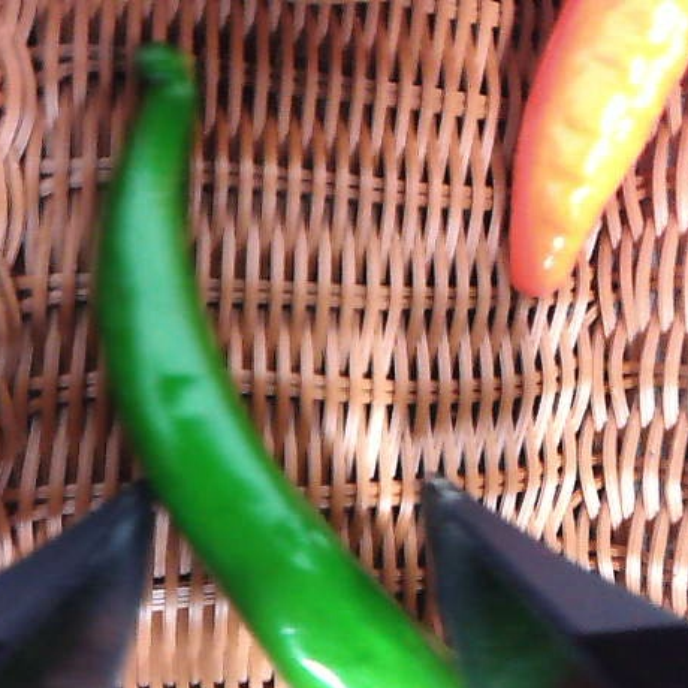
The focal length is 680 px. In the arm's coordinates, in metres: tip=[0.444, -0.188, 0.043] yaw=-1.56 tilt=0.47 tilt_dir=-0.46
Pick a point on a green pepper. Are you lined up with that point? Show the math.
Green pepper: pixel (219, 480)
Where the gripper would land: (289, 497)
Offset right in the image ~ -0.015 m
Offset up in the image ~ 0.005 m
Image right, in the arm's axes = (cos(yaw), sin(yaw)) = (cos(-1.56), sin(-1.56)) = (0.011, -1.000)
Image up, in the arm's axes = (-sin(yaw), cos(yaw)) = (1.000, 0.011)
Move = offset right * image right + offset up * image up = -0.015 * (0.011, -1.000) + 0.005 * (1.000, 0.011) = (0.005, 0.015) m
New position = tip + move = (0.444, -0.188) + (0.005, 0.015) = (0.449, -0.173) m
Distance to move = sqrt(0.005**2 + 0.015**2) = 0.016 m
Lined up (within 0.02 m)? 0.016 < 0.02, so yes
